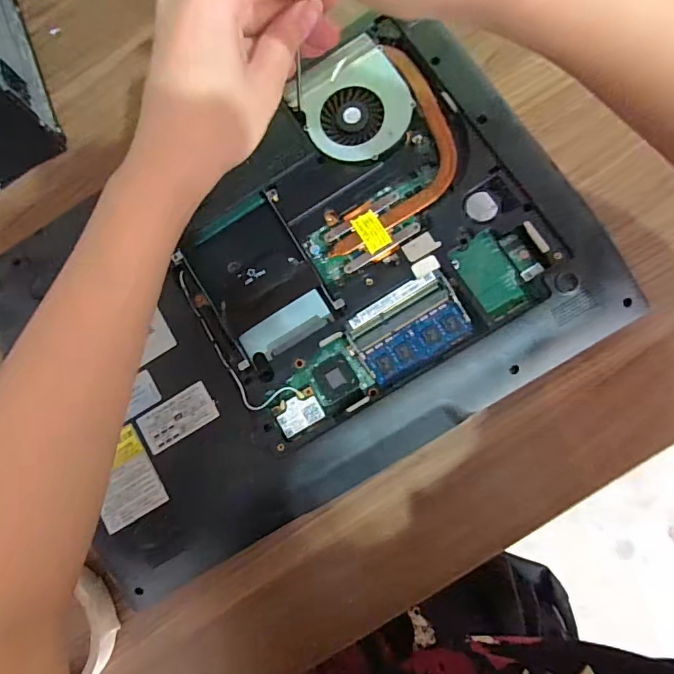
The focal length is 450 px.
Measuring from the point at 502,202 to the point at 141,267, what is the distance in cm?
22.5

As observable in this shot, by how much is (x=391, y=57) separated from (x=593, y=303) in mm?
207

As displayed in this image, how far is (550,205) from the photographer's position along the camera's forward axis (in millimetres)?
293

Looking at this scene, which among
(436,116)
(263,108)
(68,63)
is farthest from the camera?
(68,63)

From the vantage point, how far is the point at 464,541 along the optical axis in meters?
0.300

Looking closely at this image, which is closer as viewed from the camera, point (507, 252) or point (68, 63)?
point (507, 252)

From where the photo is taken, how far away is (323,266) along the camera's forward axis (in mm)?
304

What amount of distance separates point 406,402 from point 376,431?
0.027 meters

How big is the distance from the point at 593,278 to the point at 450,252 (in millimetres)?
82

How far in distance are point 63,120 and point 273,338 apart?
261mm

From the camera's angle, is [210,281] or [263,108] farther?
[210,281]

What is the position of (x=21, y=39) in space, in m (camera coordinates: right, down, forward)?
(-0.264, -0.249, 0.357)

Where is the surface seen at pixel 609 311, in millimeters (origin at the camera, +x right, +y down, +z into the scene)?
(163, -15, 290)

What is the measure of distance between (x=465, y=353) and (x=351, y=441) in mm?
90

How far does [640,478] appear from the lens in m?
1.089

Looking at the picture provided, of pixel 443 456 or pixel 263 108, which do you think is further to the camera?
pixel 443 456

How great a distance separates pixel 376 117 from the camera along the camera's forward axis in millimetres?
311

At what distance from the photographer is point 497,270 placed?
30.1 centimetres

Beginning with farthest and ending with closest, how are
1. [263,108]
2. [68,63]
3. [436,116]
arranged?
[68,63], [436,116], [263,108]

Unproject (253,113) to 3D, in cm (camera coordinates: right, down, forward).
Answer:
(-4.0, -10.6, 21.3)

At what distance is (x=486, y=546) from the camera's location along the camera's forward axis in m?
0.299

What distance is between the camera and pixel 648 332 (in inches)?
12.24

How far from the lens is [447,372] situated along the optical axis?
286 millimetres
